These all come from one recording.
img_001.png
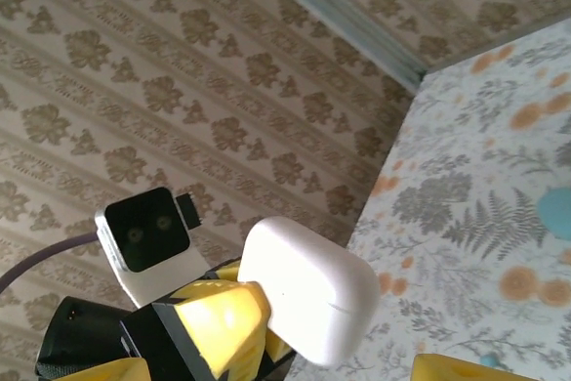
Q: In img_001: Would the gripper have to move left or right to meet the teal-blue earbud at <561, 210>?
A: Right.
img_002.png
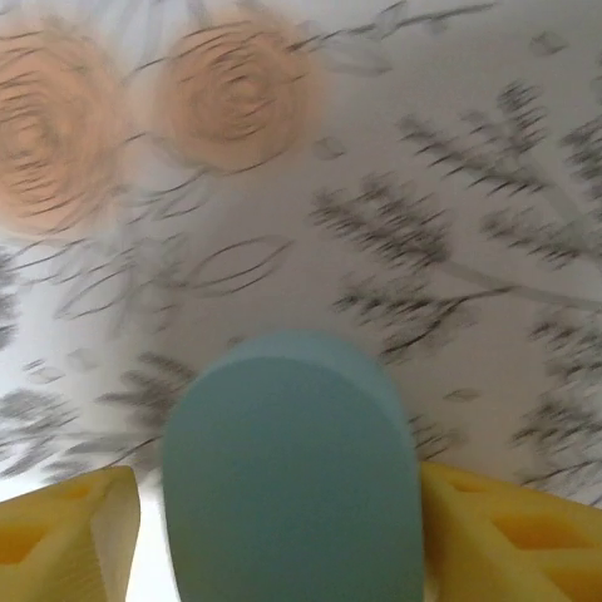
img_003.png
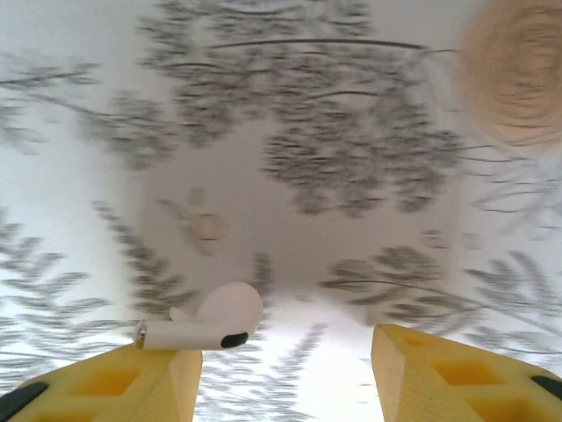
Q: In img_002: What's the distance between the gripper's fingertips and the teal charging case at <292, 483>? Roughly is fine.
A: Close to 0.02 m.
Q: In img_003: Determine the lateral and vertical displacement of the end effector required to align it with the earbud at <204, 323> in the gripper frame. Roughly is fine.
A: It needs 0.02 m left and 0.01 m up.
